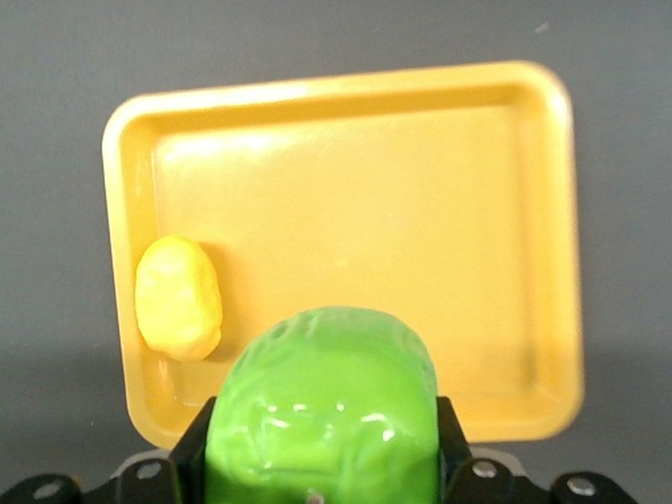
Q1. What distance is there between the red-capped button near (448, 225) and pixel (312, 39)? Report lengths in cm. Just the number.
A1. Can't see any red-capped button.

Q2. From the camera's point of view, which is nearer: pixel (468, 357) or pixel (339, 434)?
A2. pixel (339, 434)

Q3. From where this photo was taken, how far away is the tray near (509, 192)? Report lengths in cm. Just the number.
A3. 37.8

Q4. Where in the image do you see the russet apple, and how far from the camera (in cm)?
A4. Russet apple not visible.

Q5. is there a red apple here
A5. Nope.

